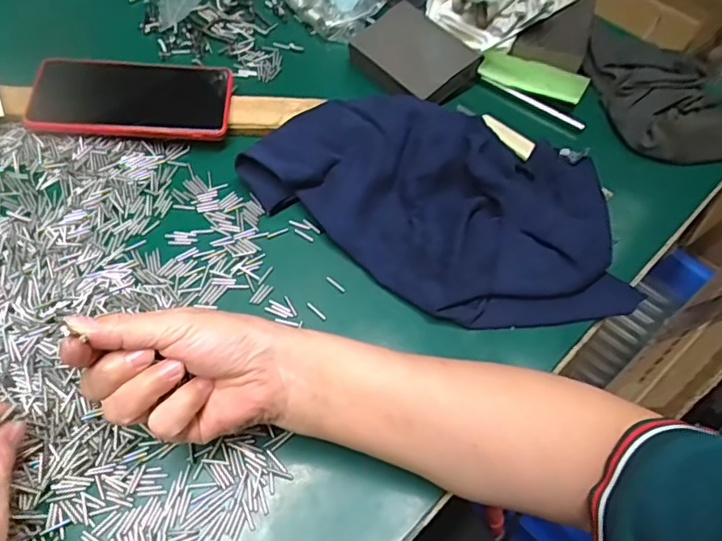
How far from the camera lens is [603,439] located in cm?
31.2

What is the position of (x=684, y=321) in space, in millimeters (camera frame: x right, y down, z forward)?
(368, 59, 677)

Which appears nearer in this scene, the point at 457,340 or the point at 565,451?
the point at 565,451

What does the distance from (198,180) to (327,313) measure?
15.8cm

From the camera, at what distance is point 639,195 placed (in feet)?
1.591

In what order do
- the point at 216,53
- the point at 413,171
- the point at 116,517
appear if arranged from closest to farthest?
the point at 116,517 < the point at 413,171 < the point at 216,53

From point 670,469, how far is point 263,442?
0.214 metres

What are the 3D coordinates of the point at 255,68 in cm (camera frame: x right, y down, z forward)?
(-10.0, -19.0, 50.8)

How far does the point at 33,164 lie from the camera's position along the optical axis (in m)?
0.421

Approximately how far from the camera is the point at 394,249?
1.373 ft

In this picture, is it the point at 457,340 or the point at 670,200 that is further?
the point at 670,200

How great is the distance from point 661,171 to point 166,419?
1.405 feet

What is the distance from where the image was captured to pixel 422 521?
32.8 cm

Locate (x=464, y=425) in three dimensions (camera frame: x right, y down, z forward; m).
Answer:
(0.055, 0.085, 0.305)

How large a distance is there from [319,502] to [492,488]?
100 millimetres

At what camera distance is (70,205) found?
1.330 feet

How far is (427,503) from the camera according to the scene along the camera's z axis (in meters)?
0.331

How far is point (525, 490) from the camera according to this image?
1.013ft

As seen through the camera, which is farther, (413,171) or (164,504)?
(413,171)

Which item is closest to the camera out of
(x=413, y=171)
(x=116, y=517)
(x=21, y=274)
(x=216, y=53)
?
(x=116, y=517)

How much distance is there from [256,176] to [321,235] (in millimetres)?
68

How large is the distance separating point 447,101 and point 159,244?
0.950 ft

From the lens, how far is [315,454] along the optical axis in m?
0.342
